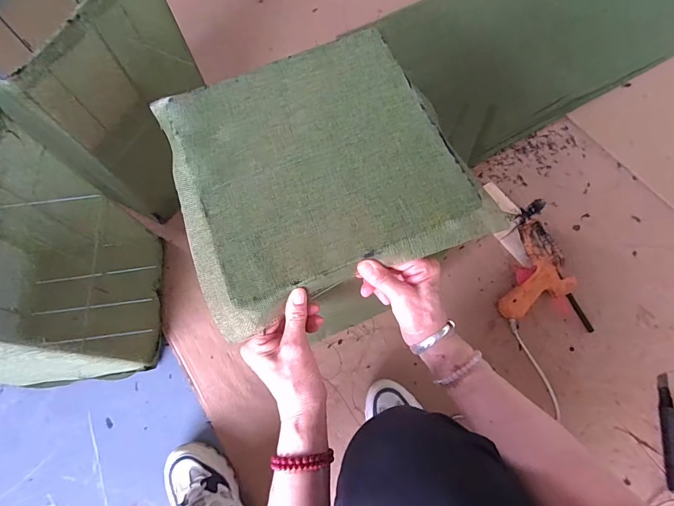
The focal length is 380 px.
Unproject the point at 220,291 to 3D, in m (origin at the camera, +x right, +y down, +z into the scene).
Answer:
(-0.113, 0.037, 0.372)

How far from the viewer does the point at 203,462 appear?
63.9cm

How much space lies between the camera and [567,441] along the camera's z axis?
340mm

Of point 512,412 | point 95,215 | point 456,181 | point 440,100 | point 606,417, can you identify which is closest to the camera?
point 512,412

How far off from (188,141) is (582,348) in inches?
30.20

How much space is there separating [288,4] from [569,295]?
1.035 m

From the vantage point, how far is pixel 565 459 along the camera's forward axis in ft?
1.093

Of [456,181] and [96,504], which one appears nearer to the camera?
[456,181]

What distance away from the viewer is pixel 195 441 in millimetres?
686

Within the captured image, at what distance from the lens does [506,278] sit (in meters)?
0.765

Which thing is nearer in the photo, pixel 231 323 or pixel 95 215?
pixel 231 323

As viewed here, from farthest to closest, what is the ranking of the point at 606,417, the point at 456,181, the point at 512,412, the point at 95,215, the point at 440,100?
the point at 440,100
the point at 606,417
the point at 95,215
the point at 456,181
the point at 512,412

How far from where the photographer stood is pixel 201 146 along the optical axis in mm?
428

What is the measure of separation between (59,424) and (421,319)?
74.0 centimetres

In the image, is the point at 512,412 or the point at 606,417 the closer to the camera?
the point at 512,412

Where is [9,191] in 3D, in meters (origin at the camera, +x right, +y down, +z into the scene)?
(-0.386, -0.072, 0.456)

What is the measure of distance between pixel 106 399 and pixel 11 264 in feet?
1.267

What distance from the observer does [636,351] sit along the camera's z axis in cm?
72.6

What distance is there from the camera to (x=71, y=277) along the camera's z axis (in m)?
0.557

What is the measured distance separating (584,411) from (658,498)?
0.162 meters

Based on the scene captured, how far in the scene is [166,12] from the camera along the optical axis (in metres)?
0.627

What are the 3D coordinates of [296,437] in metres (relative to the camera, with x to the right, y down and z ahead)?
(-0.036, 0.163, 0.340)

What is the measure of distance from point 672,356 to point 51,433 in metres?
1.170
